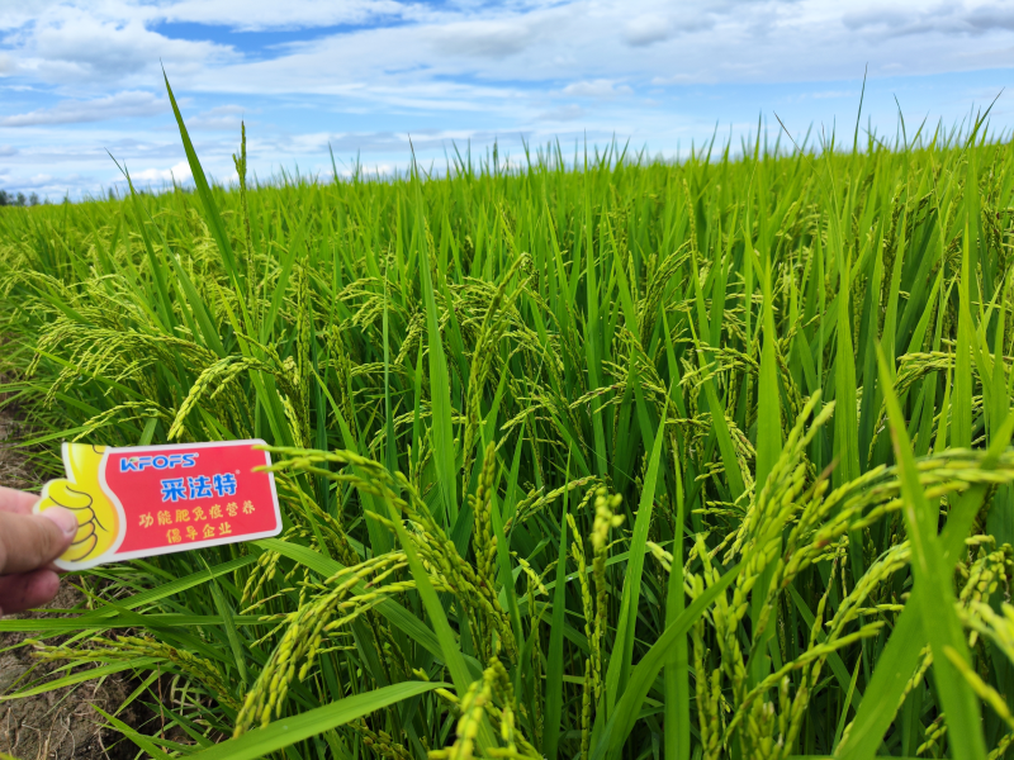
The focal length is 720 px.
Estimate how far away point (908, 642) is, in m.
0.214
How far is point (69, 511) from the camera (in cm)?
27.5
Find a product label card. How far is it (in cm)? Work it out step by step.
Location: (162, 499)
Edge pixels: (36, 509), (274, 489)
Size in pixels = sqrt((274 - 36)^2 + (509 - 489)^2) = 239 px
True size: about 9.2 cm
Distance from the camera = focal length * true size / size in pixels = 720 * 9.2 / 239 = 27.7 cm
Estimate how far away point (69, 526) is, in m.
0.275
